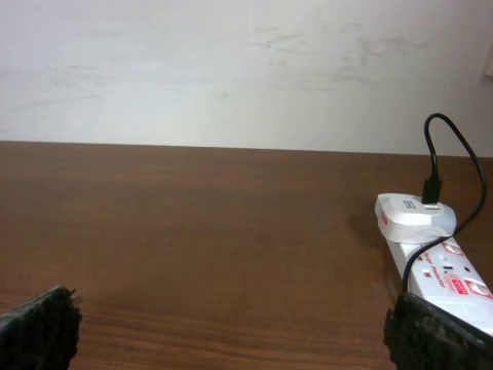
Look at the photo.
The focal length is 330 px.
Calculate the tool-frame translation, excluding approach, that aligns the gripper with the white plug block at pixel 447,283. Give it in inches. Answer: right: 7.4, then down: 5.2
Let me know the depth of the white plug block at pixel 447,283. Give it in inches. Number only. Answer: 11.6
